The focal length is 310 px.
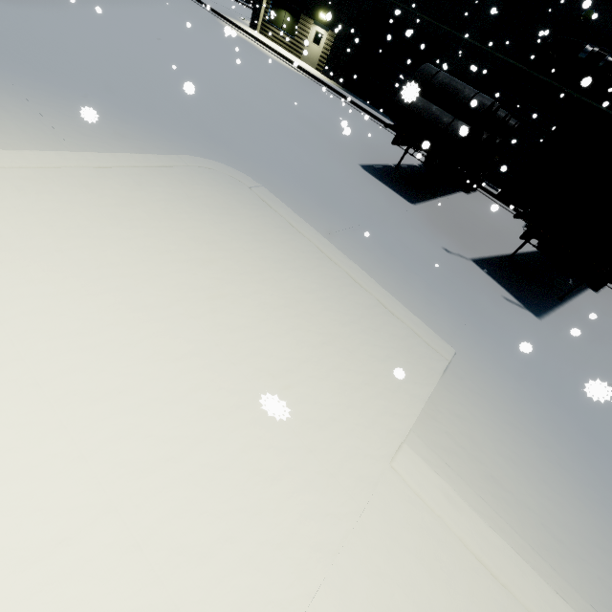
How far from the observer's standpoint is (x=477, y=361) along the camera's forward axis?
5.03m

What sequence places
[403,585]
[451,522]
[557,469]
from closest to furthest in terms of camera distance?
[403,585] → [451,522] → [557,469]

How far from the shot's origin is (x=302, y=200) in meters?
6.62

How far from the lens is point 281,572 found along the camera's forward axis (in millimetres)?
1958

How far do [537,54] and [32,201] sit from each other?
21.8 metres

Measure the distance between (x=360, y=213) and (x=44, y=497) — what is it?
23.4 feet

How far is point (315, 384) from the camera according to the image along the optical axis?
3061mm

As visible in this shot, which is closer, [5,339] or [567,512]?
[5,339]

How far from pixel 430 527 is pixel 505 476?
1.68 meters

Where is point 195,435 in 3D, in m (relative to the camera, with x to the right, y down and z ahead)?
(-0.83, 0.98, 2.31)

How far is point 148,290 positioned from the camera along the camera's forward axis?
3043 mm

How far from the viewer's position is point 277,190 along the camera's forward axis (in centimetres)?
645

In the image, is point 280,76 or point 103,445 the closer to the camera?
point 103,445

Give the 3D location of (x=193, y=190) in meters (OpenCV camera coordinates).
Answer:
(-1.69, -1.74, 4.61)

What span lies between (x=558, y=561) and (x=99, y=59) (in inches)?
485

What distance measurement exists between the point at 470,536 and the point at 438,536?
12.9 inches

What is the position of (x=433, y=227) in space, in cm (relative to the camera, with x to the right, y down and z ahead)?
(374, -231, 898)

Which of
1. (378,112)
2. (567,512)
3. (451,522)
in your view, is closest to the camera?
(451,522)

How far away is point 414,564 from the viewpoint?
230 cm

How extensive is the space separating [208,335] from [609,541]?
16.8 ft

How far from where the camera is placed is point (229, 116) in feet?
27.9

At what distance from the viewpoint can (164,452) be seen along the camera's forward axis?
7.07 ft

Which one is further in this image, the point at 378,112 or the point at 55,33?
the point at 378,112
